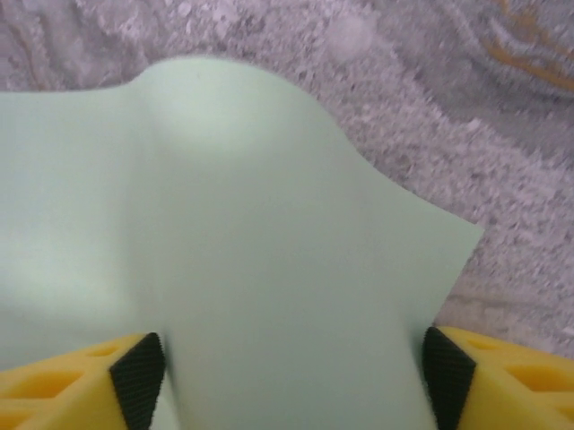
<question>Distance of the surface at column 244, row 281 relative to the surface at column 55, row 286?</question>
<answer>6 centimeters.</answer>
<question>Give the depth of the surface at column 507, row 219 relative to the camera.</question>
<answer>9 centimeters.</answer>
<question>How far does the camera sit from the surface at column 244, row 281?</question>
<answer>10 centimeters.</answer>
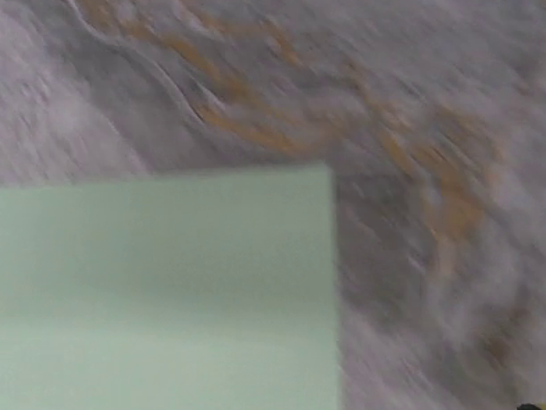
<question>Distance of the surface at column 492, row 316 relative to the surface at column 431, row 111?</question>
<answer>5 centimeters.</answer>
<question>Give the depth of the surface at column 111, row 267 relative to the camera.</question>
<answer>13 centimeters.</answer>
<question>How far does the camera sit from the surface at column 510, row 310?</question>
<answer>12 centimeters.</answer>
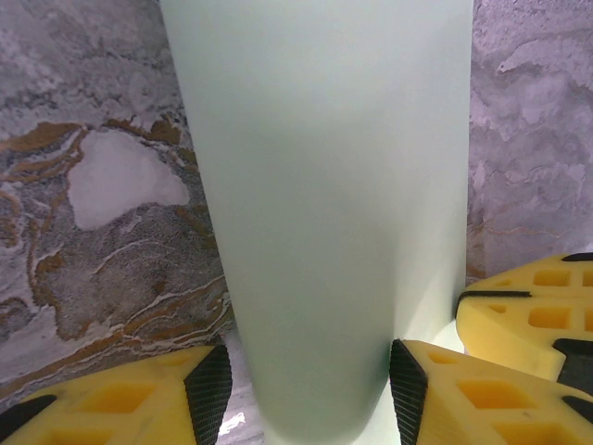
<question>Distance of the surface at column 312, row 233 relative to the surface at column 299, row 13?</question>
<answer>4 centimeters.</answer>
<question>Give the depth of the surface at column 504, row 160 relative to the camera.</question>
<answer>12 centimeters.</answer>
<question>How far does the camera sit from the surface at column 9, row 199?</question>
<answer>6 centimeters.</answer>
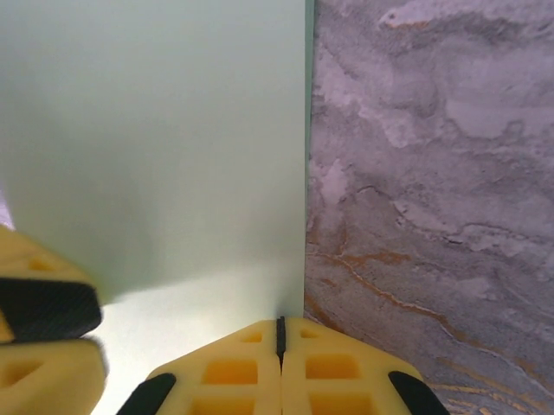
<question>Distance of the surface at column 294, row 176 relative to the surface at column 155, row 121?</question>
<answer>4 centimeters.</answer>
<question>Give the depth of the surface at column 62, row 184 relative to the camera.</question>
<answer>10 centimeters.</answer>
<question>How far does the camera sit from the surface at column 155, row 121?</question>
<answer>8 centimeters.</answer>
